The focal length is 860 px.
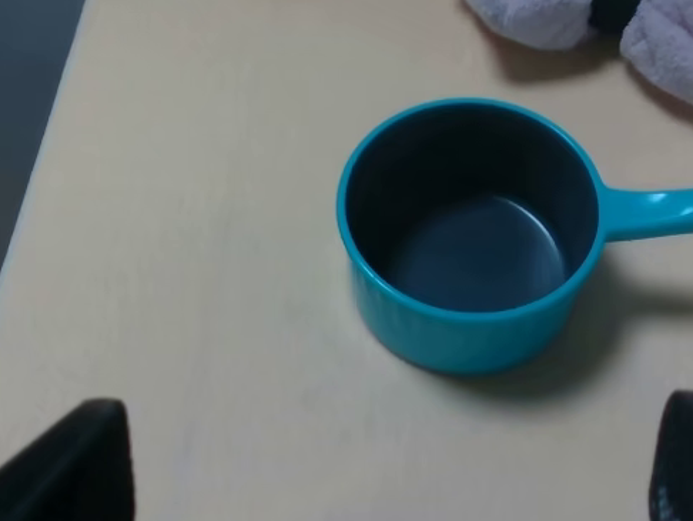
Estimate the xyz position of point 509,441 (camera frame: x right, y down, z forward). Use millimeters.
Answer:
(66, 73, 353)

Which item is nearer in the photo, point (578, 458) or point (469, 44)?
point (578, 458)

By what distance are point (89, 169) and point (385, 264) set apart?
16.3cm

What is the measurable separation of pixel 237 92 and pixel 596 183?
0.703 ft

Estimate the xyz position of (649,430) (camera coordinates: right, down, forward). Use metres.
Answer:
(0.122, 0.068, 0.353)

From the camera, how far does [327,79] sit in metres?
0.471

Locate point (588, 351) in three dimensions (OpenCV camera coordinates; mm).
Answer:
(104, 39, 376)

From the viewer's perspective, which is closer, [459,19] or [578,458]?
[578,458]

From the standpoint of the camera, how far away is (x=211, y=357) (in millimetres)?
378

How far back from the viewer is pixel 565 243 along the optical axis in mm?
374

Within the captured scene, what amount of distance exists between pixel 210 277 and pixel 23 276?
86 millimetres

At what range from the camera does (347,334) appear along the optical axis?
38.2cm

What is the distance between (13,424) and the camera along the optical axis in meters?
0.365

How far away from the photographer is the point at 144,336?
0.385 m

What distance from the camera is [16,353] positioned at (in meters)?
0.383

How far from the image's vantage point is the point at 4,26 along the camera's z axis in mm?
834

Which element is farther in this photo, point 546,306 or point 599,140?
point 599,140

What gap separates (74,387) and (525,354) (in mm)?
190

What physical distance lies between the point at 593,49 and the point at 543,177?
0.460 ft

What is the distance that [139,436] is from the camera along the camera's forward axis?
358 mm

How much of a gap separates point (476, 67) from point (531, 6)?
2.19 inches
